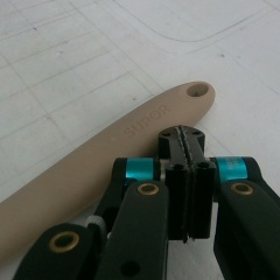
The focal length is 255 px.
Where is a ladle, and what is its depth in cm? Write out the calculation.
Position in the image: (98, 156)
Endpoints: (49, 169), (79, 212)
Size in the image = √((79 - 49)² + (212 - 169)²) = 52 px
Actual size ≈ 1.7 cm
Depth = focal length × actual size / size in the image = 255 × 1.7 / 52 = 8.3 cm
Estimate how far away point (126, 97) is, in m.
0.126
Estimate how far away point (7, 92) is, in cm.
12.0
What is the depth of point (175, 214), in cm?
7.3
